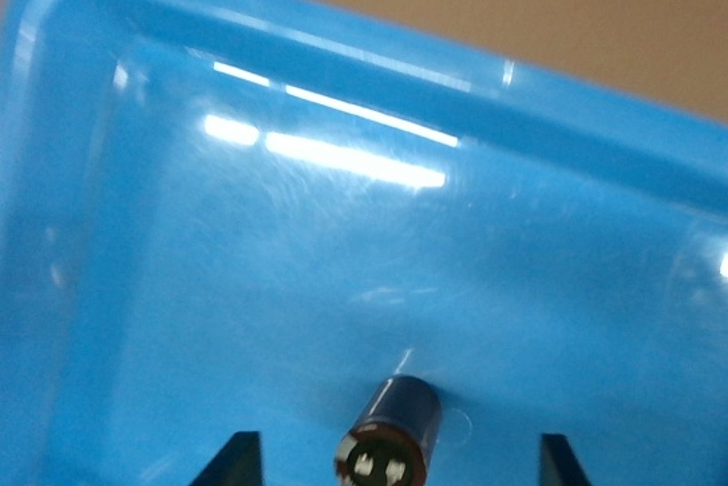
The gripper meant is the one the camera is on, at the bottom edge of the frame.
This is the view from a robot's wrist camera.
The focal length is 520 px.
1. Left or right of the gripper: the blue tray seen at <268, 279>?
Pretty sure it's left.
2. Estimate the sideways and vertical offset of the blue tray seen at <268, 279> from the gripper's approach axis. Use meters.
Go 0.056m to the left and 0.055m up.
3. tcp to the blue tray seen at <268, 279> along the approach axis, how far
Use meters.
0.050m.
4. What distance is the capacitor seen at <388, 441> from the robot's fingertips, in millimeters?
roughly 11mm
